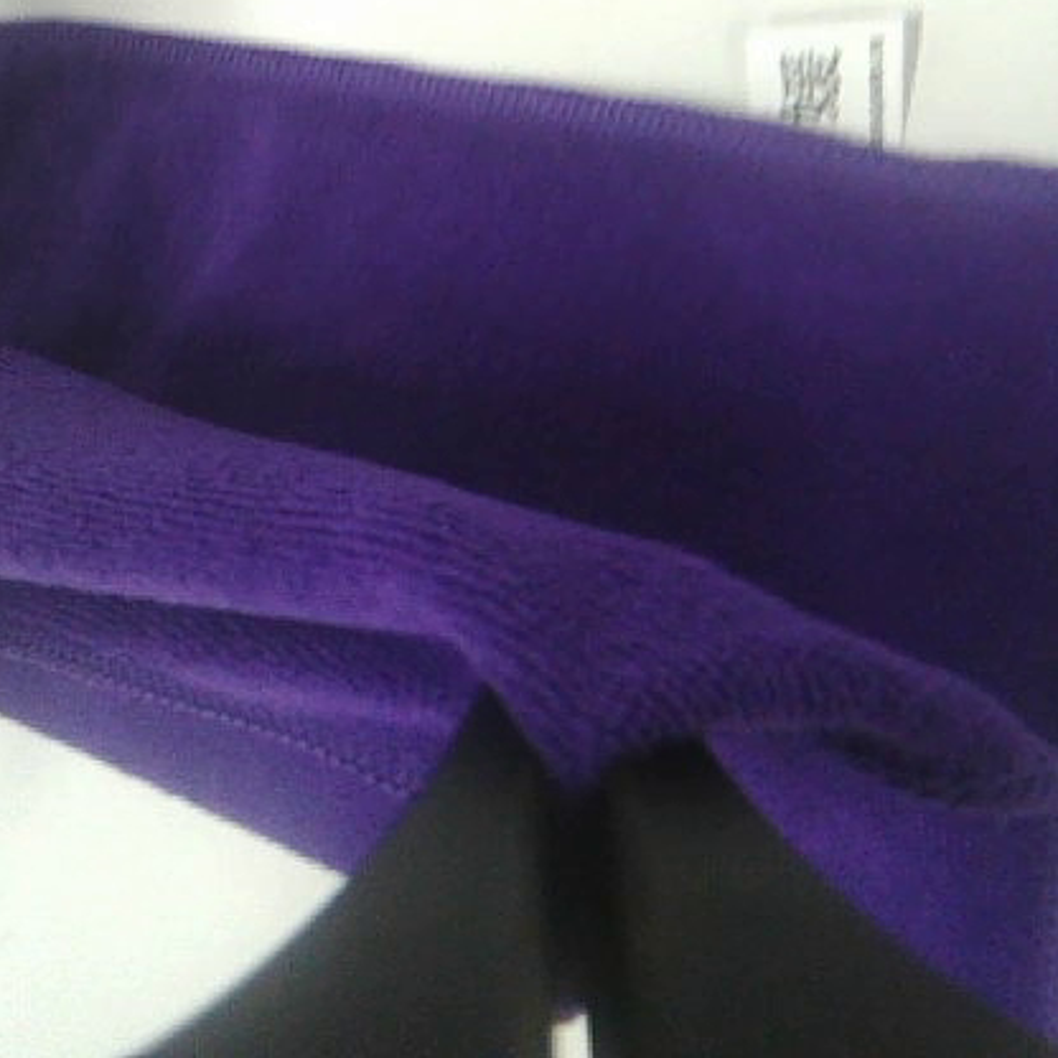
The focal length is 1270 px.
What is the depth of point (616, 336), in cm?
22.1
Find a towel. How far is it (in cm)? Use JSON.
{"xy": [637, 296], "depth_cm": 21.9}
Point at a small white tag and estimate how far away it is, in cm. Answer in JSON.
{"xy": [835, 77], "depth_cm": 20.4}
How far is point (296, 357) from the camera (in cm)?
24.9
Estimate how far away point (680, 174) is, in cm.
21.5
